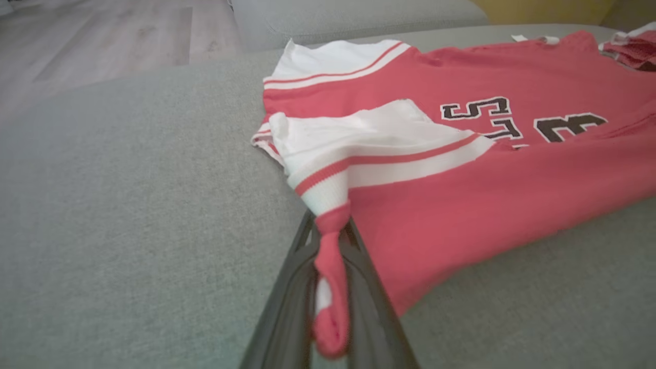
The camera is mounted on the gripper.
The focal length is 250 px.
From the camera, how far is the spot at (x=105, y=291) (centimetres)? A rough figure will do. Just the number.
12
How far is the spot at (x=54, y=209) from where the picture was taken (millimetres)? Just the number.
158
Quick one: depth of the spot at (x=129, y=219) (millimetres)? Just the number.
150
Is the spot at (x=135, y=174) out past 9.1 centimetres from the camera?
Yes.
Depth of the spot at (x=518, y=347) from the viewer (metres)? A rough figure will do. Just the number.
0.11
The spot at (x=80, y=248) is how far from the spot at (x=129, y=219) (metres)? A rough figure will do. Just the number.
0.03
